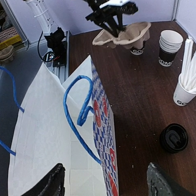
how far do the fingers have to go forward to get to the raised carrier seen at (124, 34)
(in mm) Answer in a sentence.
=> The fingertips would draw level with the raised carrier seen at (124, 34) after a forward move of 359 mm.
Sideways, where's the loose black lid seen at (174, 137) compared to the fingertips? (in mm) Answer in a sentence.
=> In the left-right direction, the loose black lid seen at (174, 137) is displaced from the claw by 215 mm right.
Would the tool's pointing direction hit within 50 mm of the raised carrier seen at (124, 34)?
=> No.
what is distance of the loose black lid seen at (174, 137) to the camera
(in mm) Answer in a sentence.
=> The estimated depth of the loose black lid seen at (174, 137) from the camera is 378 mm.
